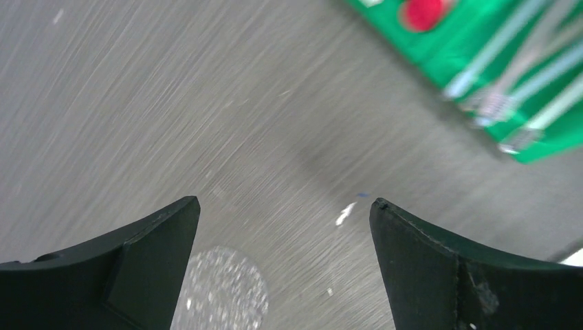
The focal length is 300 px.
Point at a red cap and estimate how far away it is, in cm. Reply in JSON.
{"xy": [416, 20], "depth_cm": 23.3}
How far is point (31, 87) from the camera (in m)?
0.423
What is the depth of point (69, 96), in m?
0.406
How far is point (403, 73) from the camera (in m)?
0.291
